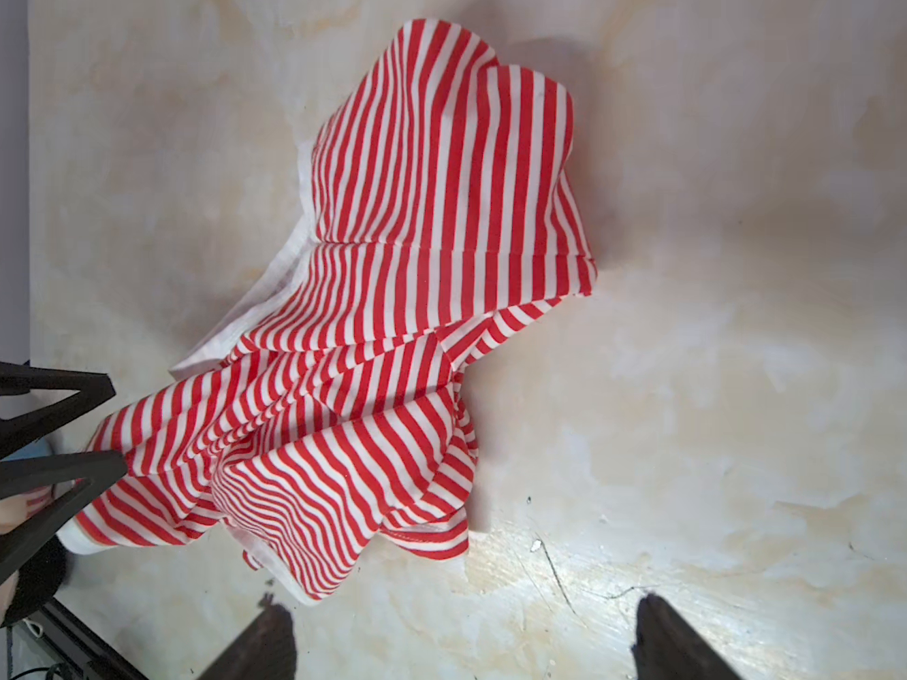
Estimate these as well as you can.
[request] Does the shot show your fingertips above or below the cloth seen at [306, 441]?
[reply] below
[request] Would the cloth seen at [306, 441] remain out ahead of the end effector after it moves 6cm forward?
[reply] yep
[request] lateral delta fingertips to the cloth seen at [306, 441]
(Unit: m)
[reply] left by 0.079m
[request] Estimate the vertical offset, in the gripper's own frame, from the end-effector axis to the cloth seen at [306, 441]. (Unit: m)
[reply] down by 0.051m
